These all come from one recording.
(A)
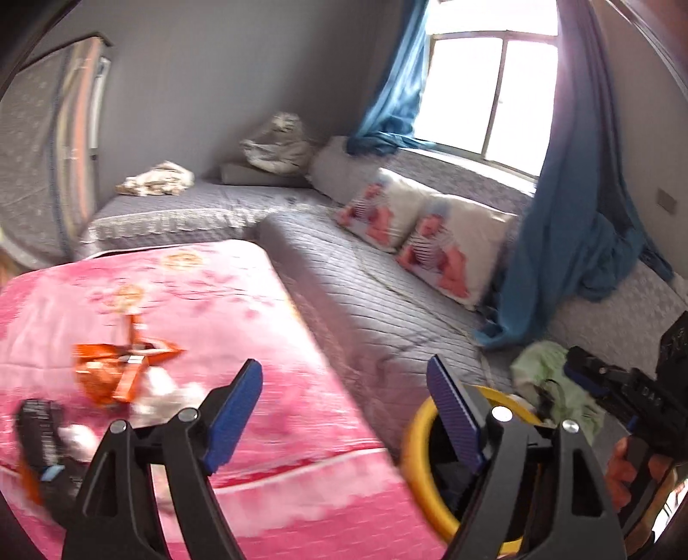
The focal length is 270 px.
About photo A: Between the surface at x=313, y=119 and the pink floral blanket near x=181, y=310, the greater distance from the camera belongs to the surface at x=313, y=119.
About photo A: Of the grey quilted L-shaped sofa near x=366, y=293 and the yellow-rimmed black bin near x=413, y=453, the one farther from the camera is the grey quilted L-shaped sofa.
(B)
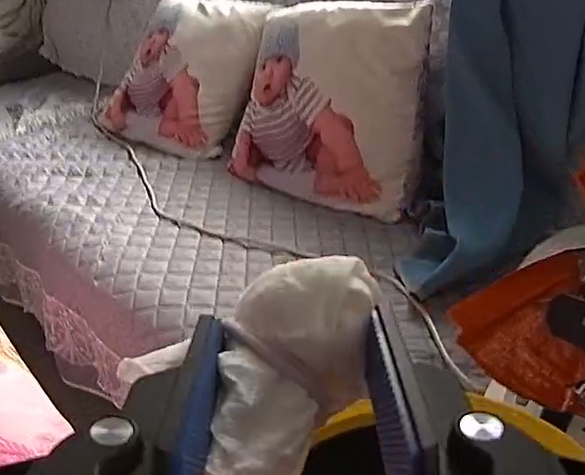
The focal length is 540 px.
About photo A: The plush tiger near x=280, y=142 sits 175.6 cm from the camera.
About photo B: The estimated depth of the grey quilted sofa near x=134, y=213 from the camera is 88.3 cm.
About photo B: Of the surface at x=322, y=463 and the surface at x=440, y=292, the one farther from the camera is the surface at x=440, y=292.
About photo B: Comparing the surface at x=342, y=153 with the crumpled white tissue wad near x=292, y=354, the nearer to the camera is the crumpled white tissue wad near x=292, y=354.
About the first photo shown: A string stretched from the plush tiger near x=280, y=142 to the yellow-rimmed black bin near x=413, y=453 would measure 208.8 cm.
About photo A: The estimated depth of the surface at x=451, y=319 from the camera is 75.6 cm.
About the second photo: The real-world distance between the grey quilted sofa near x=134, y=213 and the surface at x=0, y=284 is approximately 44.5 cm.
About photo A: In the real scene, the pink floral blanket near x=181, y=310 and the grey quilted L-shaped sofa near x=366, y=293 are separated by 51.6 cm, point to point.
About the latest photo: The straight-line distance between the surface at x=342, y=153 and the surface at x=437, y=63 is 23.7 cm.
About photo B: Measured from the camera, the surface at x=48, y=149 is 115.5 cm away.
